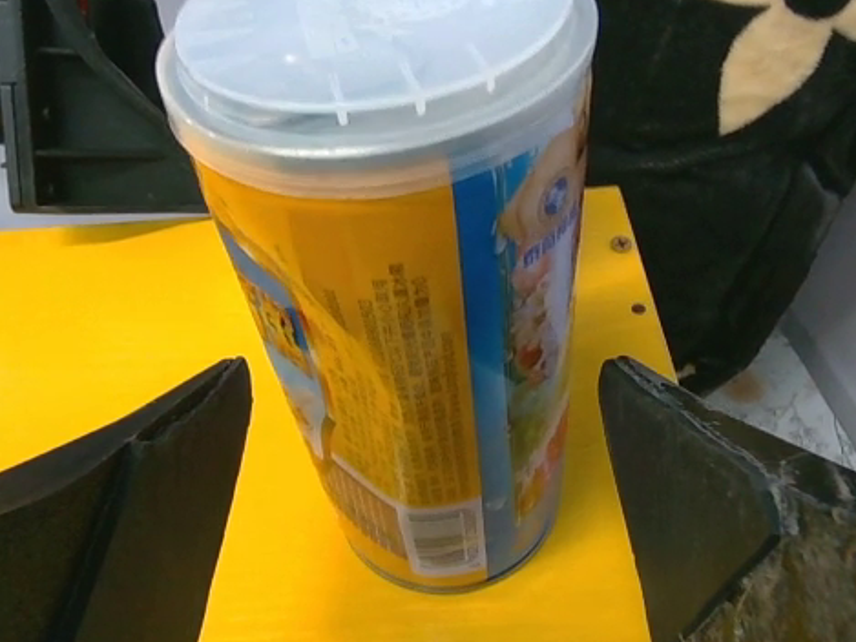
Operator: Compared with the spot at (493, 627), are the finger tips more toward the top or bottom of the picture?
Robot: top
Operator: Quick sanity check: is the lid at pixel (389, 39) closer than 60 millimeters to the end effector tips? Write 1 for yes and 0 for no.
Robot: 0
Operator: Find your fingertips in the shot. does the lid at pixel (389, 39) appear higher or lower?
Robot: higher
